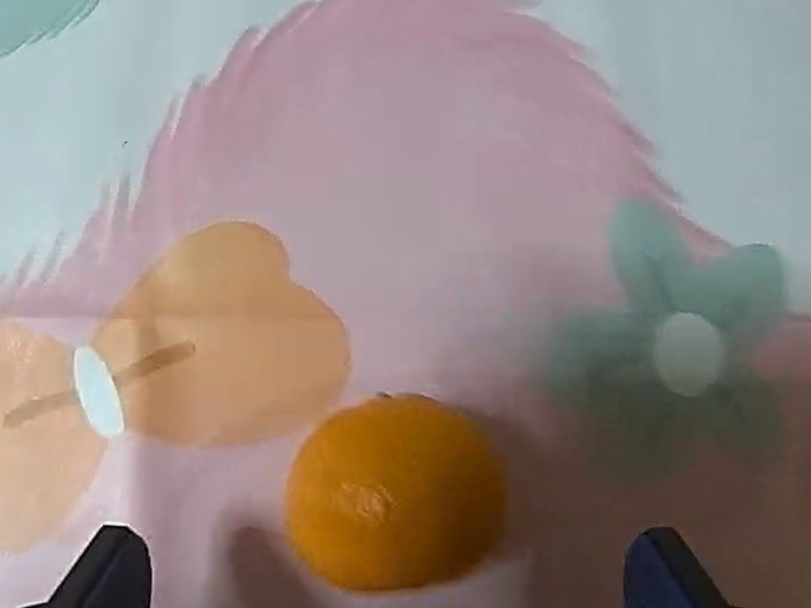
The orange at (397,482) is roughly 3.9 cm across.
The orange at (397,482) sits 11.6 cm from the camera.
